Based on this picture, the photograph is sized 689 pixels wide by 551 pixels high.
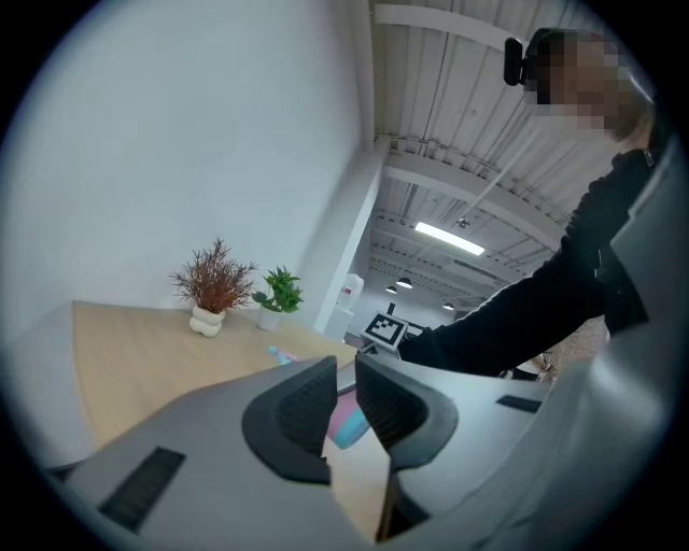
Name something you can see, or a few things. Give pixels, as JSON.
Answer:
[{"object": "bottle", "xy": [347, 423]}]

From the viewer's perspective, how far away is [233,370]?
476 millimetres

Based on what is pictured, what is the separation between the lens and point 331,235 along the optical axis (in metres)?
2.21

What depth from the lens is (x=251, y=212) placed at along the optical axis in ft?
3.07

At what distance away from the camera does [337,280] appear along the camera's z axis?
2323 millimetres

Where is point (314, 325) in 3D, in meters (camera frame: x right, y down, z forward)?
(-0.438, 0.669, 2.057)

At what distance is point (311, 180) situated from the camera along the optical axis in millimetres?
1452

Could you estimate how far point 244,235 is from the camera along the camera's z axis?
37.51 inches

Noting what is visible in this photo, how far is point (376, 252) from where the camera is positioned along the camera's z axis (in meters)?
7.18

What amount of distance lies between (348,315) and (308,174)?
7.905ft

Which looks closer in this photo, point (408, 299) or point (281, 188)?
point (281, 188)

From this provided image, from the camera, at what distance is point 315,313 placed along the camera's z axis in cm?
208.5

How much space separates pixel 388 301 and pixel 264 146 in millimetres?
7264

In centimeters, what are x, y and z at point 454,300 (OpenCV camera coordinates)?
(514.5, 125.2, 696.0)

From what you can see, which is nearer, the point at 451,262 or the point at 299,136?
the point at 299,136

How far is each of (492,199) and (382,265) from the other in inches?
210.90

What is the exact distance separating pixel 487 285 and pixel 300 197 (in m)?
8.59

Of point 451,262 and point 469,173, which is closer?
point 469,173
